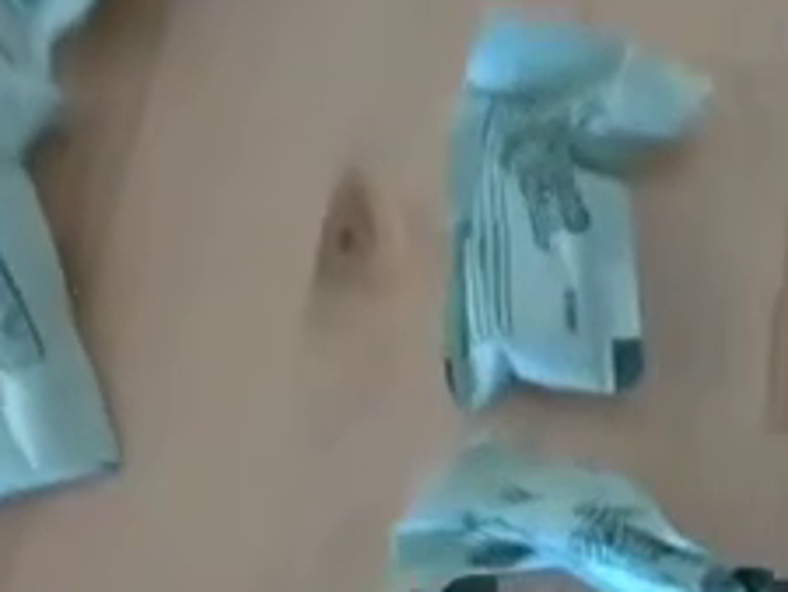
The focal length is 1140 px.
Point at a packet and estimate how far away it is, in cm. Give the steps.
Pixel: (579, 103)
Edge pixels: (517, 379), (599, 31)
Size in pixels = √((599 − 517)² + (379 − 31)²) = 358 px
Actual size ≈ 4.9 cm
Depth = focal length × actual size ÷ size in pixels = 1140 × 4.9 ÷ 358 = 15.6 cm
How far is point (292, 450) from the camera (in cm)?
15.4
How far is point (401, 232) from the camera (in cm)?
16.0
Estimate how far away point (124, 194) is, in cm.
16.5
